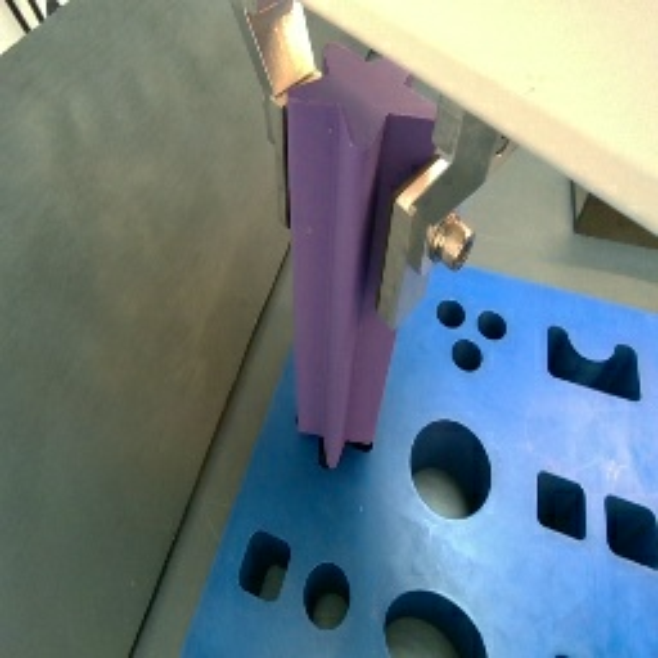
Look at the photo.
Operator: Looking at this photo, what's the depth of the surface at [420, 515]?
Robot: 207 mm.
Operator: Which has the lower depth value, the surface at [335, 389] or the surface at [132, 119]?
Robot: The surface at [335, 389].
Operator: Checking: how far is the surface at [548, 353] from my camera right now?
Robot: 269 mm.
